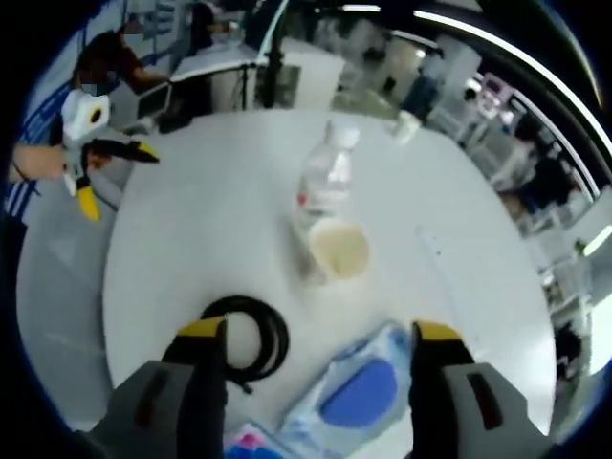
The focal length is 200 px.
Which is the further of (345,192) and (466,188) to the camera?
(466,188)

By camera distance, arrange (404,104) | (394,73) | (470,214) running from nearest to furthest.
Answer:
1. (470,214)
2. (404,104)
3. (394,73)

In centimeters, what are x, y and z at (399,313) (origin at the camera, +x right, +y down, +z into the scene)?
(12.4, 11.9, 26.7)

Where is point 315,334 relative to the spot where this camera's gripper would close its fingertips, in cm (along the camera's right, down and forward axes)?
(-1.2, 7.1, 10.5)

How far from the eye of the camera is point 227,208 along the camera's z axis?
11.87 inches

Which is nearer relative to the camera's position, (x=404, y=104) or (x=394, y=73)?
(x=404, y=104)

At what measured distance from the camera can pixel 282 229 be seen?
0.303 meters

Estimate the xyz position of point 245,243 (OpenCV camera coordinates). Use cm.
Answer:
(-10.1, 1.4, 27.8)

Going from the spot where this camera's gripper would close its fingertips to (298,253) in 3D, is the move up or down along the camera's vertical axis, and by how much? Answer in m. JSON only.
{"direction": "up", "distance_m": 0.026}

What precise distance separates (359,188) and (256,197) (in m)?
0.195

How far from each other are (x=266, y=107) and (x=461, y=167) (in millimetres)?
788

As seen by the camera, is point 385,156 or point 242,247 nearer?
point 242,247

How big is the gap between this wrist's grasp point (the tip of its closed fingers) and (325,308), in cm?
13.3

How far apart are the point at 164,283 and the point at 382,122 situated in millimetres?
743

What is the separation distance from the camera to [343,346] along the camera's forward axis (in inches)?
9.04

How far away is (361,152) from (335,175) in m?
0.313

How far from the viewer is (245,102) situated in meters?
1.351

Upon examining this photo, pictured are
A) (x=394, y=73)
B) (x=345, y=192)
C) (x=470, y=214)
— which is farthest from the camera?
(x=394, y=73)

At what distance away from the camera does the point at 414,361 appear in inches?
2.97

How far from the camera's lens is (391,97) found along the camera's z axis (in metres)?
3.458

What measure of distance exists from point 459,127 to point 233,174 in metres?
2.739

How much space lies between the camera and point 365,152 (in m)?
0.465

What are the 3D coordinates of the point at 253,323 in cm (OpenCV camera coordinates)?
(-7.6, 11.1, 22.3)

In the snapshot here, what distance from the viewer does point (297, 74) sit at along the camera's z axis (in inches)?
56.16

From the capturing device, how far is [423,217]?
387mm

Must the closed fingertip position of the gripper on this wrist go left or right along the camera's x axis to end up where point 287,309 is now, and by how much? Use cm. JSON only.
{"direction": "left", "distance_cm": 4.7}

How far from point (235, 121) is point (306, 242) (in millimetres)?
387
